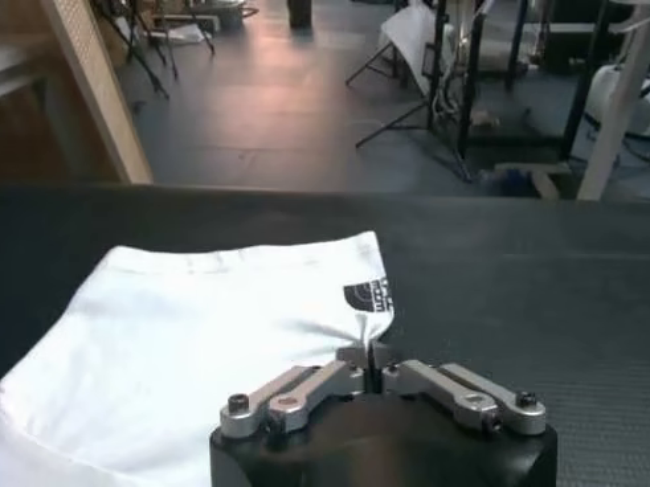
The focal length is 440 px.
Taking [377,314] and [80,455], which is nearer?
[80,455]

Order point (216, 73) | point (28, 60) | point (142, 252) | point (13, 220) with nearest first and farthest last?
point (142, 252)
point (13, 220)
point (28, 60)
point (216, 73)

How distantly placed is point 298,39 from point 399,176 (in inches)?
108.04

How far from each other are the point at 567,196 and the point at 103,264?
177.3 cm

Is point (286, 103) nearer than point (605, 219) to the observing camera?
No

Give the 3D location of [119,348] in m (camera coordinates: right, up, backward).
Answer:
(-0.107, -0.055, -0.231)

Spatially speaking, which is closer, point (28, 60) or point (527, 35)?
point (28, 60)

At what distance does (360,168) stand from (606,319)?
1.87 meters

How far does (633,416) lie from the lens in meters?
0.18

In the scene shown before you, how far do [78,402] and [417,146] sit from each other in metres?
2.15

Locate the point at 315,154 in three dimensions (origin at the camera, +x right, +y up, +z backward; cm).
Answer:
(-4.4, 44.8, -220.2)

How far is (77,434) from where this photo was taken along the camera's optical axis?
7.69 inches

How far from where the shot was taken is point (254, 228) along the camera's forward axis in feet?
1.02

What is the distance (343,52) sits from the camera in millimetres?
3678

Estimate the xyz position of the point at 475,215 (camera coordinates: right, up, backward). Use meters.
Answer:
(0.109, 0.021, -0.310)

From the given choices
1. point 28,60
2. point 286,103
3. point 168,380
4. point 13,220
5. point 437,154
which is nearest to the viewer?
point 168,380

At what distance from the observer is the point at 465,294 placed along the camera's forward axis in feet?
0.81

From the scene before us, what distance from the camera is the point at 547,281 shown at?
0.25 meters

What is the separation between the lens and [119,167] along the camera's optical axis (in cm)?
90.9

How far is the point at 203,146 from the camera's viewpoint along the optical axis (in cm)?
236.3

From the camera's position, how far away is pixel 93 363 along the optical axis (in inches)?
8.88

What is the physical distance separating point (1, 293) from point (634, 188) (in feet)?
6.89

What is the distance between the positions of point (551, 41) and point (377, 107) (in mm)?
1502
